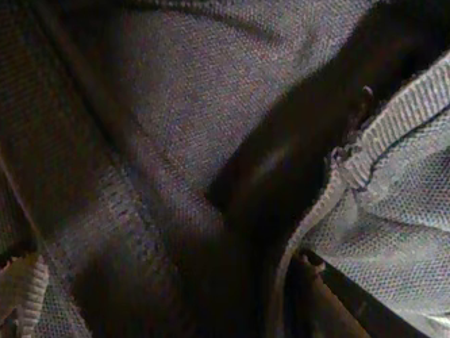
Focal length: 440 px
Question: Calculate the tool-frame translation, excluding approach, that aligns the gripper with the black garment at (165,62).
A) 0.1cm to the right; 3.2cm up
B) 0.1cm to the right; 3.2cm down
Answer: A

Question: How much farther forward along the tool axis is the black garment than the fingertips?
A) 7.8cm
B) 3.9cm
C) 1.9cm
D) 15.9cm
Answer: B

